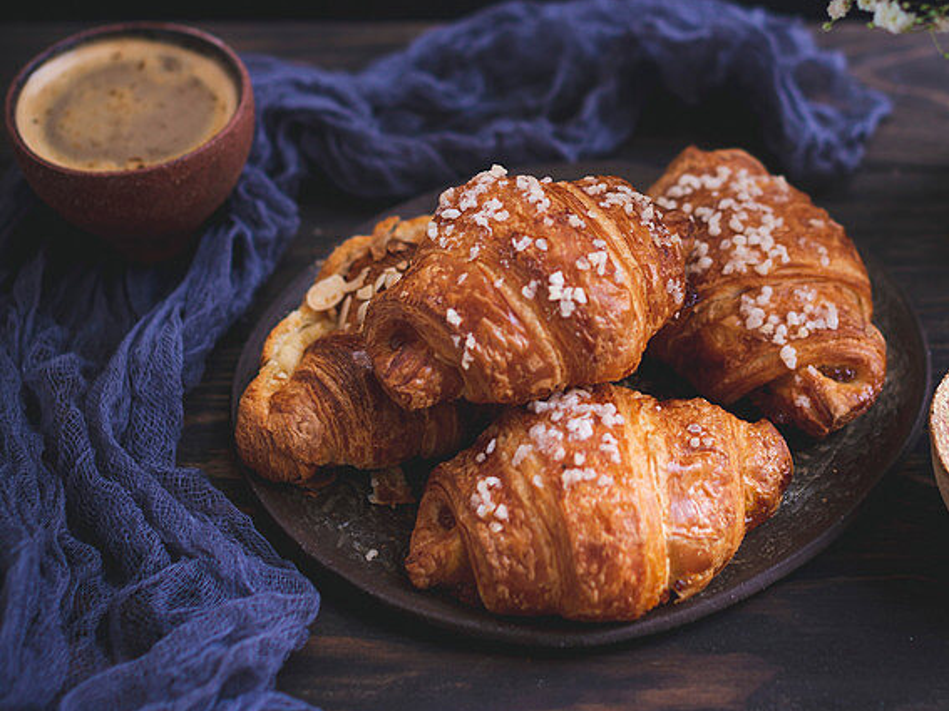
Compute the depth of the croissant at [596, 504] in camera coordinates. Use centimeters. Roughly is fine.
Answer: About 69 centimeters from the camera.
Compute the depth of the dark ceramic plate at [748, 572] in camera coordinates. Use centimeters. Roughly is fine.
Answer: About 72 centimeters from the camera.
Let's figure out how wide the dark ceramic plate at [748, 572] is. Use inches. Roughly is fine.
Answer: That'd be about 10 inches.
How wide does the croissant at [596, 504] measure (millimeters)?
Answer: Just about 85 millimeters.
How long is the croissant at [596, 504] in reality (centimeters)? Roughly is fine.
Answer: Around 14 centimeters long.
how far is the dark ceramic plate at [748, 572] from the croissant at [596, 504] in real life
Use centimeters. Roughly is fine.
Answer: They're about 7 centimeters apart.
